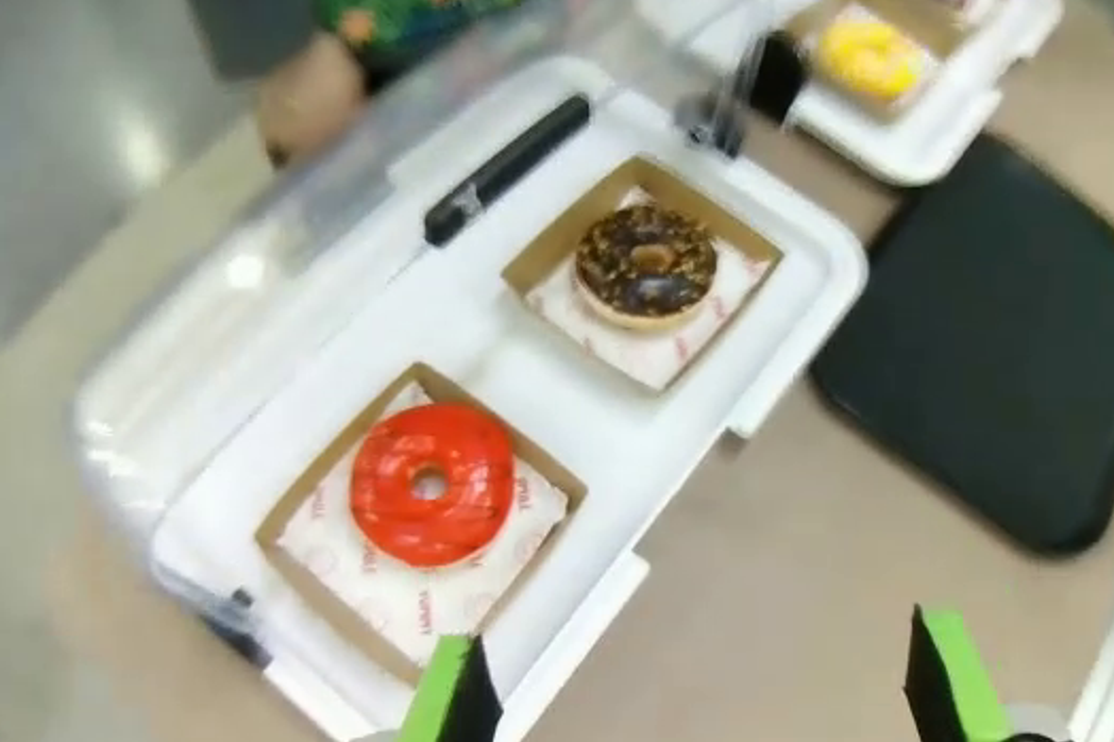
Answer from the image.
To grab the red-glazed donut located at (456, 441) from the side while staying clear of the yellow donut located at (872, 58), approach from its left or right side, camera's view?
A) left B) right
Answer: A)
Facing the lens head-on, would the yellow donut located at (872, 58) be off to your right or left?
A) right B) left
Answer: B)
If the image is read out row by row starting from the top, is the red-glazed donut located at (456, 441) reached before the yellow donut located at (872, 58)?
A) yes B) no
Answer: B)
